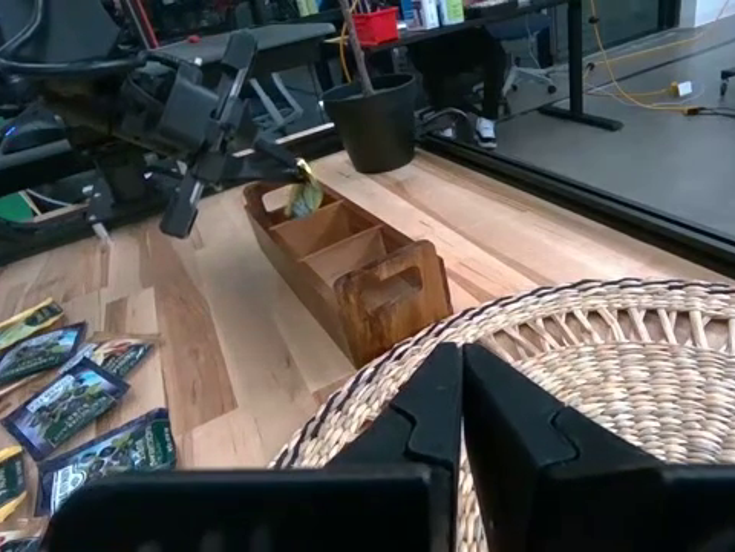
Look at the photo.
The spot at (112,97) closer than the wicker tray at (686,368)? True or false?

False

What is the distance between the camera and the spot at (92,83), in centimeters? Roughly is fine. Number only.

37

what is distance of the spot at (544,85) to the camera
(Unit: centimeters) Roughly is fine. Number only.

354

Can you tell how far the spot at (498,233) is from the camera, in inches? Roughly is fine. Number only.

17

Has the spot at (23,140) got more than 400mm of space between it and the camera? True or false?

True

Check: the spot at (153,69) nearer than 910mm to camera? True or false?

True

